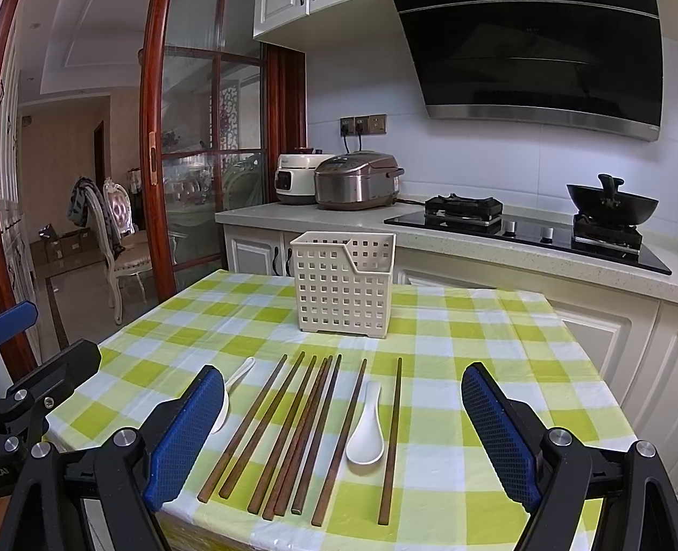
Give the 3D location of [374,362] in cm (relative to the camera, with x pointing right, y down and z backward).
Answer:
(4.8, 11.9, -44.1)

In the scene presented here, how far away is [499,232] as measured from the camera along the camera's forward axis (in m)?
0.791

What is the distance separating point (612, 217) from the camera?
0.635m

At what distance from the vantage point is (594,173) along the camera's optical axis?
35.38 inches

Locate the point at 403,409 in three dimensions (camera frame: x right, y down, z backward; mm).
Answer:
(73, 151, -349)

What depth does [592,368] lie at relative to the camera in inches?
14.69

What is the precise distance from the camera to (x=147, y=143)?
1106 mm

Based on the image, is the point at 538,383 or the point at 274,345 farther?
the point at 274,345

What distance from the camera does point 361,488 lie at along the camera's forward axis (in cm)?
24.8

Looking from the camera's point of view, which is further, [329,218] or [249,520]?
[329,218]

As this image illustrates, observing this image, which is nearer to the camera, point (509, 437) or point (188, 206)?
point (509, 437)

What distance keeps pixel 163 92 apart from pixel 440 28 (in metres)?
1.117

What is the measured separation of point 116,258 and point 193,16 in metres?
1.737

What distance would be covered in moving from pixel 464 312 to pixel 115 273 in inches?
91.65

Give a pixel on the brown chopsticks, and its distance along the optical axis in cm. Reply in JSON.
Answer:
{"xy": [302, 429], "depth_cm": 32.0}

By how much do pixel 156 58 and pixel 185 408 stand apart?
1484 mm

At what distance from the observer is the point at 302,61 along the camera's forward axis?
1.517 metres

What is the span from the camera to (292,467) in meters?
0.269
